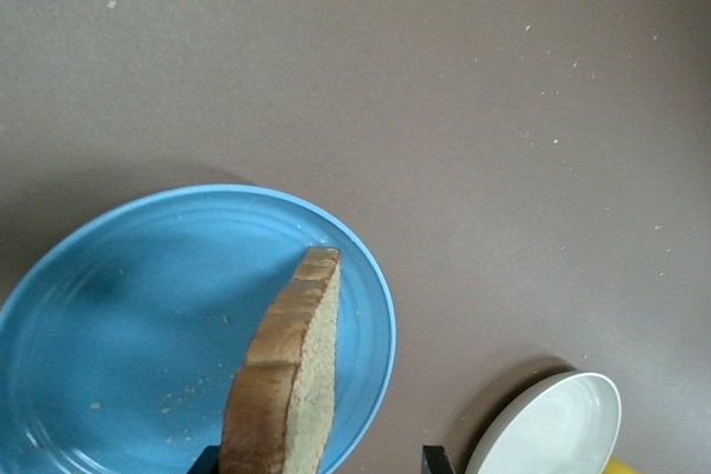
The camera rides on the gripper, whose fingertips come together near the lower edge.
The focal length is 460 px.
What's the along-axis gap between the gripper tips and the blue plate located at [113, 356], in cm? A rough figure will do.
6
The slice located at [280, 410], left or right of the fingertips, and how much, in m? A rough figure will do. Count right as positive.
-0.01
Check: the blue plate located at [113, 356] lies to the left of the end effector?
Yes
